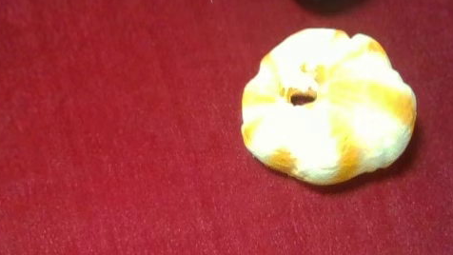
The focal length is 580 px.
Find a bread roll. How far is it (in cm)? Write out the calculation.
Pixel: (327, 106)
Edges: (242, 107), (416, 107)
Span in the image = 416 - 242 = 174 px
Physical span ≈ 10.6 cm
Distance from the camera = focal length · physical span / span in the image = 580 · 10.6 / 174 = 35.3 cm
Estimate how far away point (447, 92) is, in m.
0.397
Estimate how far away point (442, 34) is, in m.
0.412
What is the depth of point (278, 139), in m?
0.359
